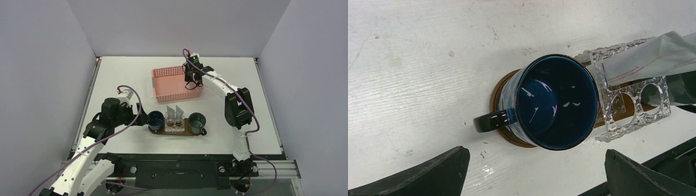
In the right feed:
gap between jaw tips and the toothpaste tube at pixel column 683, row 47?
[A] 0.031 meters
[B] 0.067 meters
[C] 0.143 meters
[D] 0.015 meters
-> [C]
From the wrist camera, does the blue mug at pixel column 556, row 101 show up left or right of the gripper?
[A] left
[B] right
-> [B]
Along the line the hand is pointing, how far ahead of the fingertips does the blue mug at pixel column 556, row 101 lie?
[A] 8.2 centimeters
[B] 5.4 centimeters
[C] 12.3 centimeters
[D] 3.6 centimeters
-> [C]
